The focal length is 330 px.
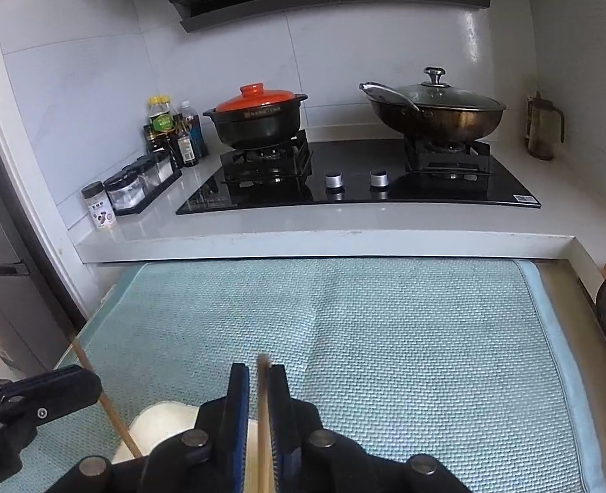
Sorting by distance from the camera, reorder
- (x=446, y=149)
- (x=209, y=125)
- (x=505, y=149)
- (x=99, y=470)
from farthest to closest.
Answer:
(x=209, y=125)
(x=505, y=149)
(x=446, y=149)
(x=99, y=470)

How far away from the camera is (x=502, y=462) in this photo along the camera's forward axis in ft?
0.750

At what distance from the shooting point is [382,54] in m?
0.831

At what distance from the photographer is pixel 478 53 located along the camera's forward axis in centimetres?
76.2

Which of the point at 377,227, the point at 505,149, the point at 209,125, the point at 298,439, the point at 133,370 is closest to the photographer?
the point at 298,439

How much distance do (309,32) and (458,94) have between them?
0.478m

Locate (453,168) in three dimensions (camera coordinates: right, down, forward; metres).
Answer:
(0.324, -0.170, 0.644)

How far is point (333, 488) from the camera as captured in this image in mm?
59

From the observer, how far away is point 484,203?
53.6 centimetres

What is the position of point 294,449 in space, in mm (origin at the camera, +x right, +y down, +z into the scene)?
(-1, 51, 73)

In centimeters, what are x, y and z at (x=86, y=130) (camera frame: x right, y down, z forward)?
(-51.8, -30.7, 65.5)

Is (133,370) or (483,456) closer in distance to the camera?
(483,456)

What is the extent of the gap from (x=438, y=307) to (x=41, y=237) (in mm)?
763

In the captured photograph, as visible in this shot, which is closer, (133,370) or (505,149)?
(133,370)

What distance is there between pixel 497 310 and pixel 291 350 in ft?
0.944

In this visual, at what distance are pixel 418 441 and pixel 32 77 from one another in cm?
92.1

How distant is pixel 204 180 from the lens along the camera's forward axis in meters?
0.799

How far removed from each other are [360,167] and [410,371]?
1.599 ft

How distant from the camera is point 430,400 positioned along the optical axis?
0.306 meters

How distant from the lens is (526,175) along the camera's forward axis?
63.9cm

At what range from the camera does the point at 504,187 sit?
0.580 metres

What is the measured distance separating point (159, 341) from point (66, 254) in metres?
0.395

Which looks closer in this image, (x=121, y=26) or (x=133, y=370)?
(x=133, y=370)
